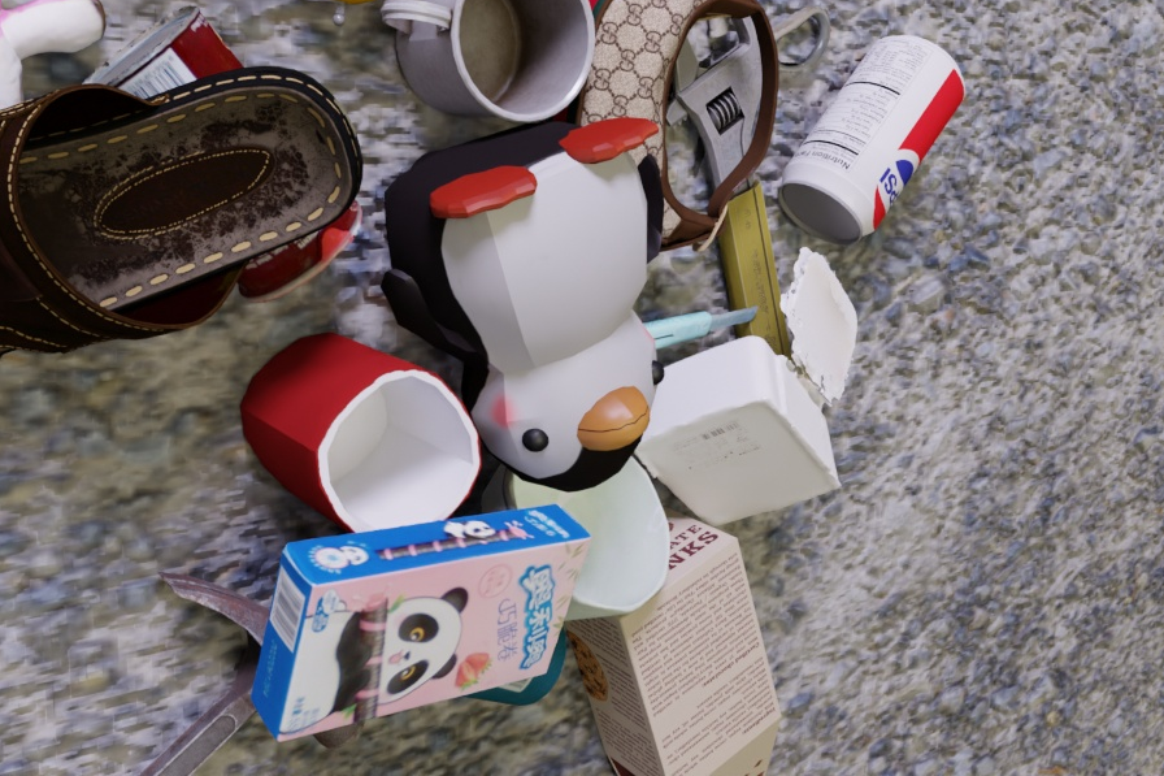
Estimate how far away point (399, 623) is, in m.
0.545
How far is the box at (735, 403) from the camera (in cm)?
74.1
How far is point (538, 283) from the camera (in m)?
0.544
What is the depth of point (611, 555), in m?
0.651
